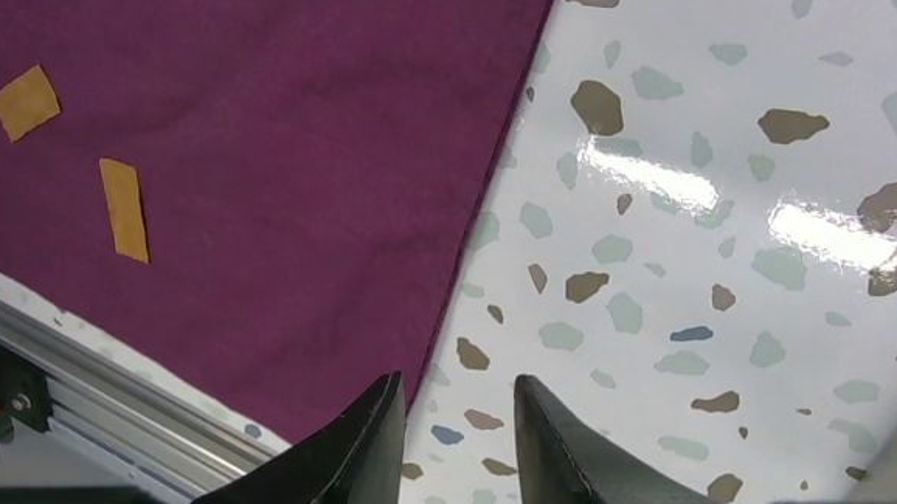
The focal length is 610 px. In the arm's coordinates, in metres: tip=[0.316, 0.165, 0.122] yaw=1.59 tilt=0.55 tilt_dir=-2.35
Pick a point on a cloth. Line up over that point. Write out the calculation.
Cloth: at (304, 95)
Going straight down, the gripper lands at: (572, 235)
Gap right in the picture ≈ -0.115 m
Gap up in the picture ≈ 0.046 m
Picture right, in the arm's axes = (cos(yaw), sin(yaw)) = (cos(1.59), sin(1.59)) = (-0.019, 1.000)
Picture up, in the arm's axes = (-sin(yaw), cos(yaw)) = (-1.000, -0.019)
Move = gap right × picture right + gap up × picture up = -0.115 × (-0.019, 1.000) + 0.046 × (-1.000, -0.019) = (-0.044, -0.116) m
Target = tip + move = (0.316, 0.165) + (-0.044, -0.116) = (0.272, 0.049) m
Distance to move = √((-0.044)² + (-0.116)²) = 0.124 m
Lined up to begin with (within 0.02 m)? 0.124 ≥ 0.02, so no
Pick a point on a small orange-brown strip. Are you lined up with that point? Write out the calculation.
Small orange-brown strip: at (121, 189)
Going straight down, the gripper lands at: (572, 235)
Gap right in the picture ≈ -0.245 m
Gap up in the picture ≈ -0.010 m (as if seen from straight overhead; perspective puts the point's pixel above the landing spot)
Picture right, in the arm's axes = (cos(yaw), sin(yaw)) = (cos(1.59), sin(1.59)) = (-0.019, 1.000)
Picture up, in the arm's axes = (-sin(yaw), cos(yaw)) = (-1.000, -0.019)
Move = gap right × picture right + gap up × picture up = -0.245 × (-0.019, 1.000) + (-0.010) × (-1.000, -0.019) = (0.015, -0.245) m
Target = tip + move = (0.316, 0.165) + (0.015, -0.245) = (0.331, -0.080) m
Distance to move = √(0.015² + (-0.245)²) = 0.245 m
Lined up (within 0.02 m)? 0.245 ≥ 0.02, so no
